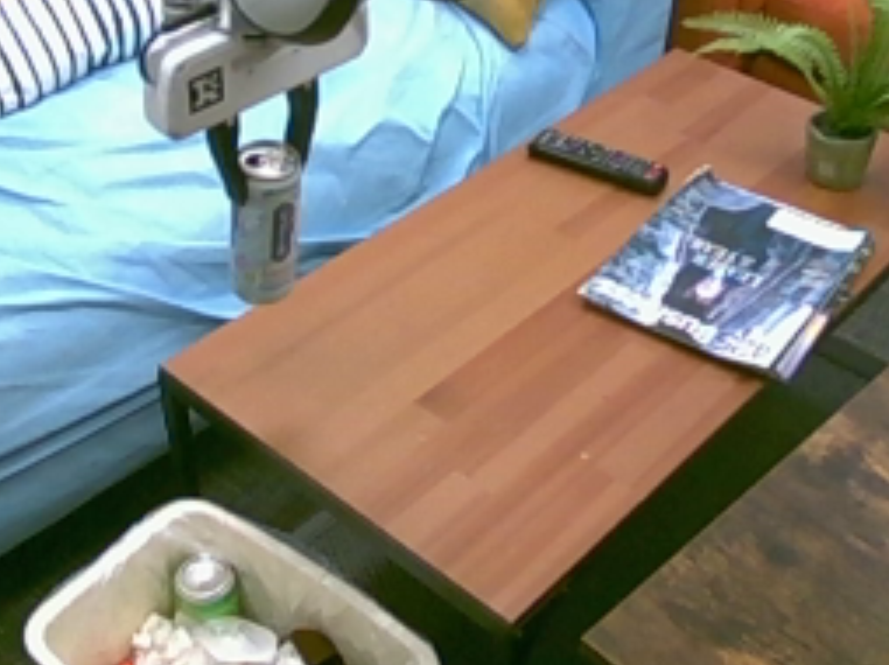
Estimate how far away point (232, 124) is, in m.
1.091
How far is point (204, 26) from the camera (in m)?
1.032
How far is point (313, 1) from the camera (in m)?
0.879
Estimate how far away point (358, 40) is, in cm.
113.5
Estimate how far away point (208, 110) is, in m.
1.055
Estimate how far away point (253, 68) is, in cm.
106.8
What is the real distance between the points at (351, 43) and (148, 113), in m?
0.182
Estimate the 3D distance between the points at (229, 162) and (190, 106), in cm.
8.2
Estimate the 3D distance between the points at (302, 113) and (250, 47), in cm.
10.9
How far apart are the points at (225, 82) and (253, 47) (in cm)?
3.4
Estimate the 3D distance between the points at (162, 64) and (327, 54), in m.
0.154
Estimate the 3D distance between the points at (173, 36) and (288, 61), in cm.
10.7
